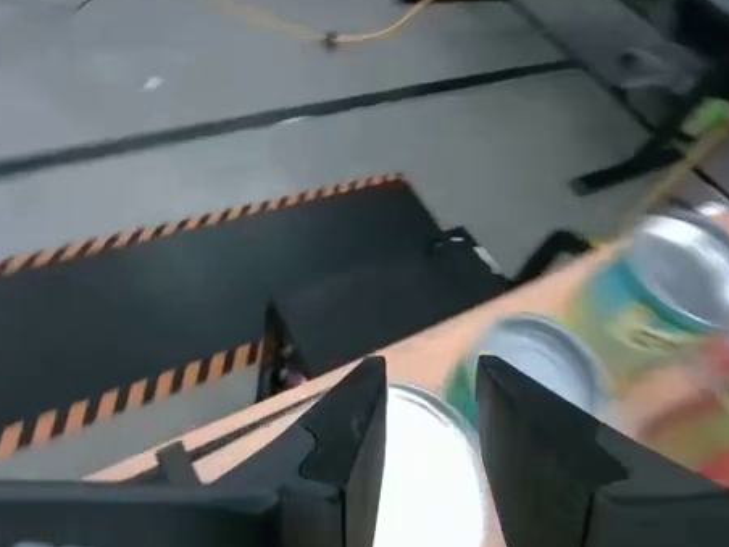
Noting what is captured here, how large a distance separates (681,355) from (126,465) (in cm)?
35.6

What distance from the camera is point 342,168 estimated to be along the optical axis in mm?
1861

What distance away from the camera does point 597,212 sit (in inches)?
81.27

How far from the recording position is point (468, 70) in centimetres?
245.6

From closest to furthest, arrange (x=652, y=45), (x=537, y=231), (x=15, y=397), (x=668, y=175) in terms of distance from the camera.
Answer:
(x=15, y=397)
(x=537, y=231)
(x=668, y=175)
(x=652, y=45)

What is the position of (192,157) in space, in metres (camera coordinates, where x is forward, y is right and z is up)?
(1.725, -0.559, 0.378)

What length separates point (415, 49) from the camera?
245.4 cm

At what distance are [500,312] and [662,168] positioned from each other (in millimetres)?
2426

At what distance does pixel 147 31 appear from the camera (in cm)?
205.7

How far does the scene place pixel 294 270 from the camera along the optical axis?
1528 millimetres

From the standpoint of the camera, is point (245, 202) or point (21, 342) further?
point (245, 202)

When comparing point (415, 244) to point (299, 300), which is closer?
point (299, 300)

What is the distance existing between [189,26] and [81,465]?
1.742 meters

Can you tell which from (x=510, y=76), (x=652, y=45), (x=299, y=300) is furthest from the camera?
(x=652, y=45)

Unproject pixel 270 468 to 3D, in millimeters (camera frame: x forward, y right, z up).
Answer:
(61, -11, -23)

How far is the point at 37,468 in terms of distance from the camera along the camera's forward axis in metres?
1.091

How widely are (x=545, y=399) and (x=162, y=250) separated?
150.6cm

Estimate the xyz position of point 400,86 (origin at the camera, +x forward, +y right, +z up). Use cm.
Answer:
(225.1, 15.7, 80.2)

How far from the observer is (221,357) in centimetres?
132.7

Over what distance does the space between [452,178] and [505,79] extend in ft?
2.761

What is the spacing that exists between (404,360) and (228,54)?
2090 millimetres

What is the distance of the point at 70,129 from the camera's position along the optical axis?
1672 mm
